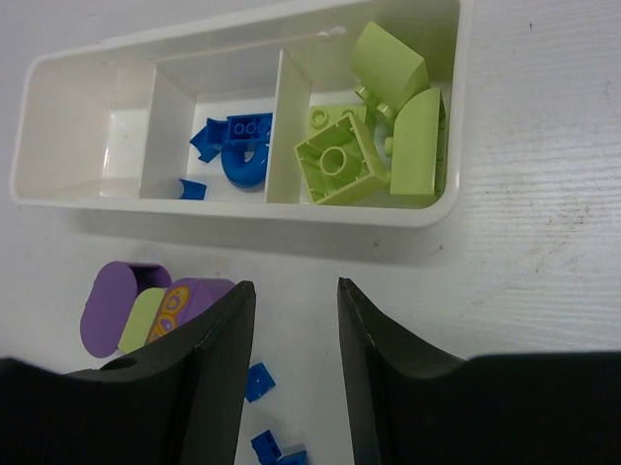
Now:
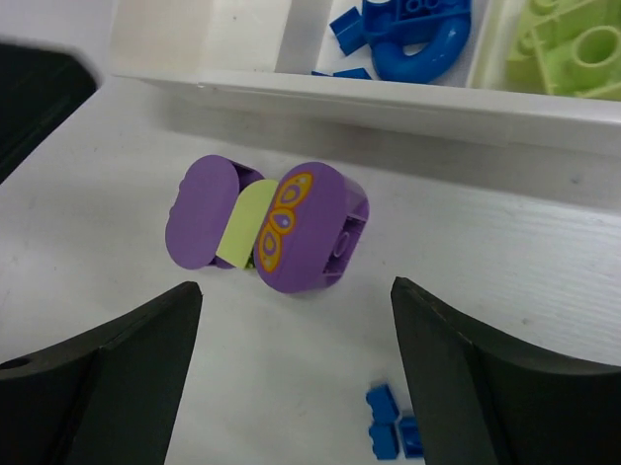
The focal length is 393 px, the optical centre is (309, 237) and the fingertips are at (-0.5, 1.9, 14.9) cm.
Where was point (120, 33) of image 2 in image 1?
[22, 169]
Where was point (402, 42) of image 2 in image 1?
[242, 150]
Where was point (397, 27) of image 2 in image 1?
[230, 143]
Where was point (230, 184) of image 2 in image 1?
[129, 289]
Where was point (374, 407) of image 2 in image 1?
[258, 452]
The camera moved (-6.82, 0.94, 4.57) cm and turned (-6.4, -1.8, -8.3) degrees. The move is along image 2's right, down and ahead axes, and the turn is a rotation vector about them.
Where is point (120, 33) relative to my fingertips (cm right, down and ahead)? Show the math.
Same point in image 1: (22, 169)
Lens distortion: small
With the camera's turn undone = (22, 169) rotated by (6.4, 1.8, 8.3) degrees = (48, 84)
Disparity in x = 48 - 120 = -72 px
Pixels from centre = 48 - 309 = -261 px
Depth = (focal length × move right - pixels from centre × move ahead) / disparity = (393 × (-6.82) - (-261) × 4.57) / (-72) = (-2680.26 - (-1192.77)) / (-72) = -1487.49 / (-72) = 20.7 cm
Right of the camera ≈ -10.1 cm
Down from the camera ≈ -11.0 cm
Offset = (right, down, depth) - fingertips = (-10.1, -11.0, 20.7) - (-0.5, 1.9, 14.9) = (-9.6, -12.9, 5.8) cm
Would closing now pinch that exact spot? no
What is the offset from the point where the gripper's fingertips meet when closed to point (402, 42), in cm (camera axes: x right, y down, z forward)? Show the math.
Same point in image 1: (242, 150)
Lens distortion: small
With the camera's turn undone = (242, 150) rotated by (6.4, 1.8, 8.3) degrees = (269, 95)
Disparity in x = 269 - 402 = -133 px
Pixels from centre = 269 - 309 = -40 px
Depth = (focal length × move right - pixels from centre × move ahead) / disparity = (393 × (-6.82) - (-40) × 4.57) / (-133) = (-2680.26 - (-182.8)) / (-133) = -2497.46 / (-133) = 18.8 cm
Right of the camera ≈ 4.5 cm
Down from the camera ≈ -9.5 cm
Offset = (right, down, depth) - fingertips = (4.5, -9.5, 18.8) - (-0.5, 1.9, 14.9) = (5.0, -11.4, 3.9) cm
Would closing now pinch that exact spot? no
